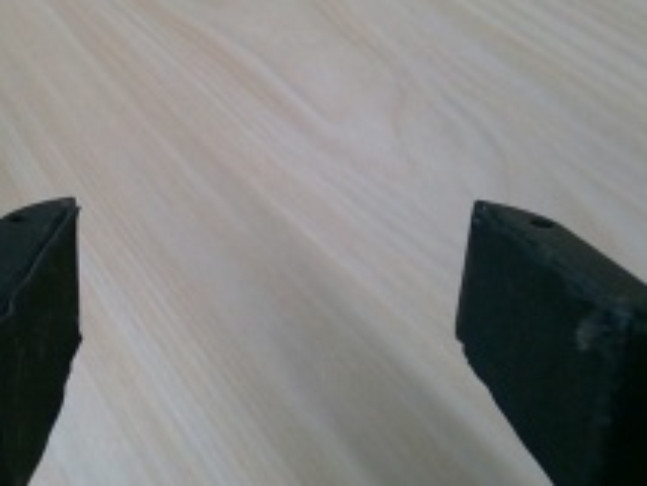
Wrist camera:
**Question:** What's the distance to the spot at pixel (x=557, y=274) from the camera position?
**Answer:** 8.5cm

**Question:** I need to know which is nearer the camera, the spot at pixel (x=4, y=189) or the spot at pixel (x=472, y=323).
**Answer:** the spot at pixel (x=472, y=323)

**Question:** What's the distance from my viewpoint to the spot at pixel (x=402, y=174)?
**Answer:** 19.8cm

**Question:** Measure how far the spot at pixel (x=472, y=323) and the spot at pixel (x=402, y=174) are from each other.
**Answer:** 9.7cm

**Question:** Estimate the distance from the camera to the spot at pixel (x=411, y=320).
**Answer:** 17.9cm

**Question:** What's the distance to the spot at pixel (x=314, y=113) from the camera position?
**Answer:** 21.1cm

**Question:** How far away does the spot at pixel (x=369, y=150) sit from the point where this was shot?
**Answer:** 20.3cm

